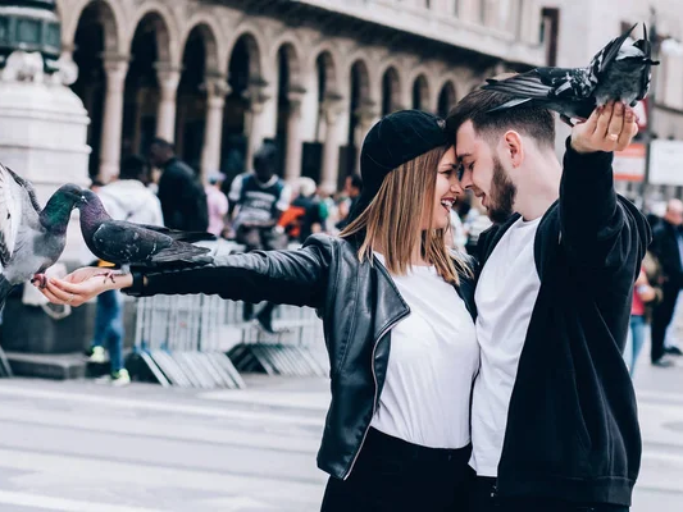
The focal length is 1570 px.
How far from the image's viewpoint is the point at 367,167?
13.0 ft

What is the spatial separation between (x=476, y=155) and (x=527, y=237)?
0.80ft

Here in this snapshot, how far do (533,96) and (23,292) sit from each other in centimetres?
959

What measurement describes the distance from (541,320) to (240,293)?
0.72 metres

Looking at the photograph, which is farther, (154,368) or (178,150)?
(178,150)

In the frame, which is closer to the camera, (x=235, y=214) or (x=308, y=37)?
(x=235, y=214)

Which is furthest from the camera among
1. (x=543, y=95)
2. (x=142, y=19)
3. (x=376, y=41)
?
(x=376, y=41)

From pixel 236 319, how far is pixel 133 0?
1969 cm

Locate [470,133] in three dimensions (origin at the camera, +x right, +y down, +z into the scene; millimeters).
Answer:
(309, -292, 3751)

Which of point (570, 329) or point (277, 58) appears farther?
point (277, 58)

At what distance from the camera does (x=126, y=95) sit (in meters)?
40.7

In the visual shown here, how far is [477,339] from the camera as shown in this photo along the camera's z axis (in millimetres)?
3831

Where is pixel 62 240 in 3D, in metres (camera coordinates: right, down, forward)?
(-0.59, -0.03, 3.34)

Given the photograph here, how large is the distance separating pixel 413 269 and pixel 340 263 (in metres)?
0.22

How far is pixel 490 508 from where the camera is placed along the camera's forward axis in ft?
12.0

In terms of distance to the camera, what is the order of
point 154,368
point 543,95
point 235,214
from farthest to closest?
point 235,214 → point 154,368 → point 543,95

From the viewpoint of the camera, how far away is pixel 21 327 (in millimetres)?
12562

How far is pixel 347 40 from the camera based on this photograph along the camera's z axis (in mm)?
41250

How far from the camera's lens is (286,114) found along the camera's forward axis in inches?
1746

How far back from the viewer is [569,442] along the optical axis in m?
3.45

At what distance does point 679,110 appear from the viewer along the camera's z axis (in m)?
62.5

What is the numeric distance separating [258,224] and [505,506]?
10483 mm

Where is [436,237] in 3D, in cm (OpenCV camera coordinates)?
(24, -5, 400)
